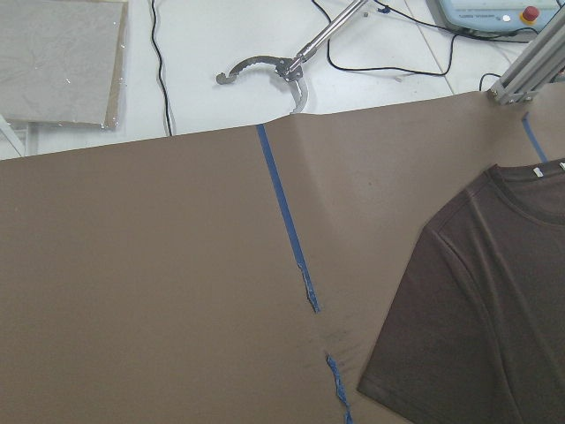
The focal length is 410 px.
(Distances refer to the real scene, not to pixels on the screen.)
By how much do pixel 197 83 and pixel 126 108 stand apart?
12.2 centimetres

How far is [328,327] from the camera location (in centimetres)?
45.5

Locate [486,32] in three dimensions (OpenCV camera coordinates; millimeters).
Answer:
(408, -364, 818)

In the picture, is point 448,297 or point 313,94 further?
point 313,94

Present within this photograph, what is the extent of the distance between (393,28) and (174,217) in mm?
606

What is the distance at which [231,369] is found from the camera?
16.66 inches

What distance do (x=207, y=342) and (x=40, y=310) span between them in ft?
0.571

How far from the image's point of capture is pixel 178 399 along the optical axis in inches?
15.95

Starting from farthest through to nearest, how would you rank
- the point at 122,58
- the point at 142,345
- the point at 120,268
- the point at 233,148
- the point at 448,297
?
the point at 122,58
the point at 233,148
the point at 448,297
the point at 120,268
the point at 142,345

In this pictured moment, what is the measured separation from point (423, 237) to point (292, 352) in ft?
0.718

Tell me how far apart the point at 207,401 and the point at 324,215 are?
0.246 metres

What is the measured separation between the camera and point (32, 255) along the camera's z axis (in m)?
0.440

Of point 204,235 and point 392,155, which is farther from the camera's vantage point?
point 392,155

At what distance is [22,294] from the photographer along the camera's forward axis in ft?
1.387

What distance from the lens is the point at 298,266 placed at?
47.8cm

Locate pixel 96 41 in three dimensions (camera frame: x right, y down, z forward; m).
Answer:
(-0.310, -0.287, 0.683)

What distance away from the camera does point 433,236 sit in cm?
52.0

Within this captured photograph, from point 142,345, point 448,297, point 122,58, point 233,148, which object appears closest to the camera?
point 142,345

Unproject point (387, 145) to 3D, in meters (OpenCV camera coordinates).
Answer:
(0.143, -0.095, 0.566)

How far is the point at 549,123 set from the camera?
62.8cm

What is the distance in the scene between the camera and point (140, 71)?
683mm

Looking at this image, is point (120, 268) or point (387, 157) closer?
point (120, 268)

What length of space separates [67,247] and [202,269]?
0.486 ft
